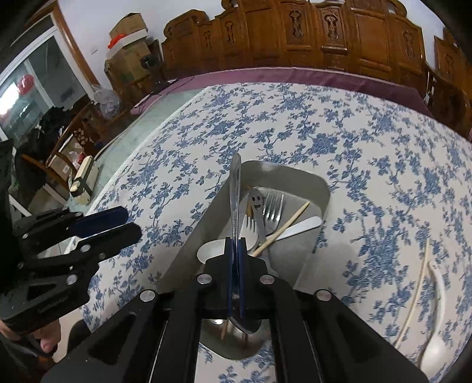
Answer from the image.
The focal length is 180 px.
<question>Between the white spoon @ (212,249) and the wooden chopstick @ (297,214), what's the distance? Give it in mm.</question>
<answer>Around 113 millimeters</answer>
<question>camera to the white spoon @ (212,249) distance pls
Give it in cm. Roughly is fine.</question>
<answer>Around 21 centimeters</answer>
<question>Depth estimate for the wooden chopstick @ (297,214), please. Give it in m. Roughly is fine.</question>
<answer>Around 0.22 meters</answer>
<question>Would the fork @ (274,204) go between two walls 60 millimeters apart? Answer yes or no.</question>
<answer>Yes</answer>
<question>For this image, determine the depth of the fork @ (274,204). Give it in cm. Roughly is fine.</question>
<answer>Around 24 centimeters</answer>
